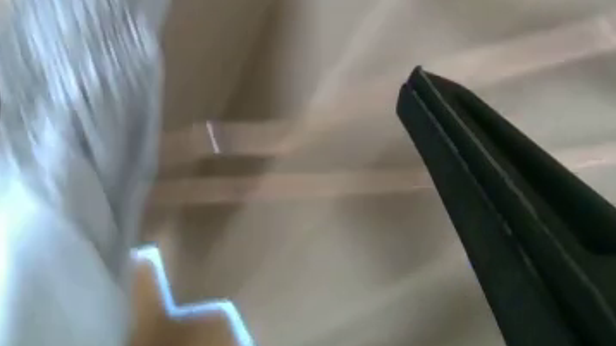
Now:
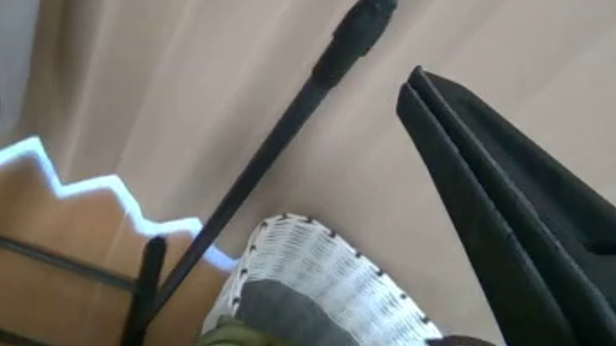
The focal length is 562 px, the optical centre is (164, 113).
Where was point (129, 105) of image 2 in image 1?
[258, 248]
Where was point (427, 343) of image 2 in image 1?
out of view
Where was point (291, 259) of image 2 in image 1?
out of view
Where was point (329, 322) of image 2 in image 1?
out of view
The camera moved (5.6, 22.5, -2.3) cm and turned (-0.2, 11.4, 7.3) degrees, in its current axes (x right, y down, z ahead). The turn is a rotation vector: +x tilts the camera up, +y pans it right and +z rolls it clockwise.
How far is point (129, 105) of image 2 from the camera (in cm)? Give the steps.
In image 1: (258, 248)
Lens distortion: small
Corrected for the turn = (258, 248) rotated by (0.2, -11.4, -7.3) degrees = (162, 238)
Parallax in y = 238 − 105 = 133 px
Pixels from centre = 238 − 113 = 125 px
Depth = (focal length × move down − pixels from centre × move ahead) ÷ parallax = (562 × 22.5 − 125 × (-2.3)) ÷ 133 = (12645 − (-287.5)) ÷ 133 = 12932.5 ÷ 133 = 97.2 cm
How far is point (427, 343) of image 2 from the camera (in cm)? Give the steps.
In image 1: out of view, so can't triangulate
Depth by eye ≈ 72.2 cm
